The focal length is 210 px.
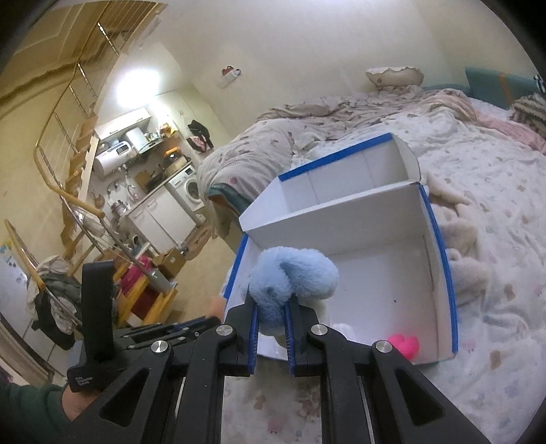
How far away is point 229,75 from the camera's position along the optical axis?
139.8 centimetres

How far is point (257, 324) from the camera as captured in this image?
0.093 metres

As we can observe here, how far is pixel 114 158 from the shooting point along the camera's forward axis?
214.9cm

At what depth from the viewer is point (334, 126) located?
122.8 centimetres

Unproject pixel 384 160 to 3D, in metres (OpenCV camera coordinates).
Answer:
(0.272, -0.185, 0.427)

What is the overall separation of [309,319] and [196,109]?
4078mm

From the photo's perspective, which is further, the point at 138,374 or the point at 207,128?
the point at 207,128

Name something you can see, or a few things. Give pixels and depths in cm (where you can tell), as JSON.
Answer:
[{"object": "fluffy light-blue plush toy", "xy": [290, 280]}, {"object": "box", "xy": [375, 212], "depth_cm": 30.0}]

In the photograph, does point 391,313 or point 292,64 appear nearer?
point 391,313

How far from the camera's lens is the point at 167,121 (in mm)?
2707

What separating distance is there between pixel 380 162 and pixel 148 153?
3447mm

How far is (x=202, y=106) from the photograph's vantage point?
3.111 m

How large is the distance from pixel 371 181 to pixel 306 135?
0.775 meters

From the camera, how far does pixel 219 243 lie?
6.976 ft

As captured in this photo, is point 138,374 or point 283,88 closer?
point 138,374

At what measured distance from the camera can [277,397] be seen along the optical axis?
0.267m

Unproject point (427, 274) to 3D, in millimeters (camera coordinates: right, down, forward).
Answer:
(248, 59, 263)

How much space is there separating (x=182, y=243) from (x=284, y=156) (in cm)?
214.0
